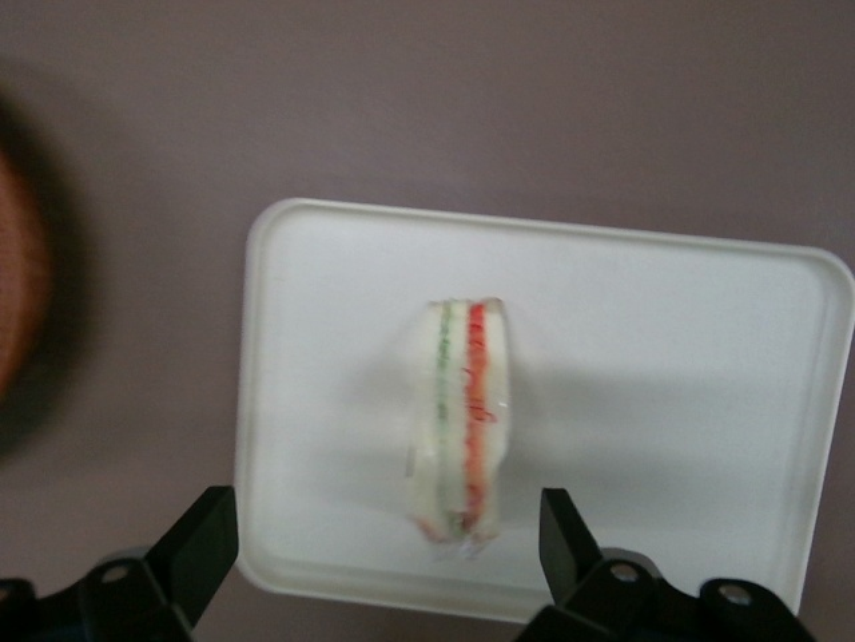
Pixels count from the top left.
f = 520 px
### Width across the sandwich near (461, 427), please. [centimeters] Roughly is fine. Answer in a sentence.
The true width of the sandwich near (461, 427) is 6cm.

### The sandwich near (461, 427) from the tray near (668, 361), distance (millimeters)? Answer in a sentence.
The Euclidean distance from the sandwich near (461, 427) to the tray near (668, 361) measures 146mm.

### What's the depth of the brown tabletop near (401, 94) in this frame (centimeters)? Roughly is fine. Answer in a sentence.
The range from the camera to the brown tabletop near (401, 94) is 32cm.

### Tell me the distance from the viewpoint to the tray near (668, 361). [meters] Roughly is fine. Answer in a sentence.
From the viewpoint of this photo, the tray near (668, 361) is 0.33m away.

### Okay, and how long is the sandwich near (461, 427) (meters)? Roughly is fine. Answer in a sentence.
In the real world, the longest dimension of the sandwich near (461, 427) is about 0.15m.

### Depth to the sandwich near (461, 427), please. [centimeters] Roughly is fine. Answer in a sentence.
The estimated depth of the sandwich near (461, 427) from the camera is 29cm.

